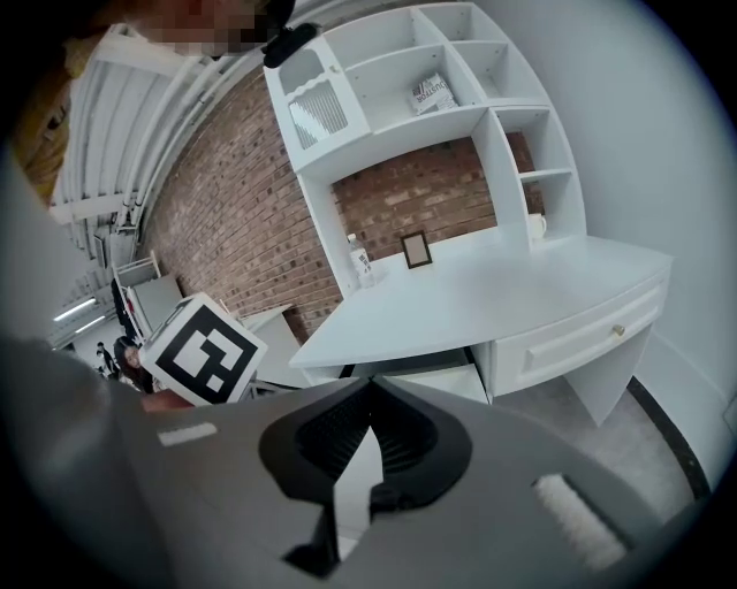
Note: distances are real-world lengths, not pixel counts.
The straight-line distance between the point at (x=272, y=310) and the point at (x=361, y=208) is 0.880 m.
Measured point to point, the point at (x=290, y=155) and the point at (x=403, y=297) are 0.632 m apart.
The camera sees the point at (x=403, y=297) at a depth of 0.487 m.
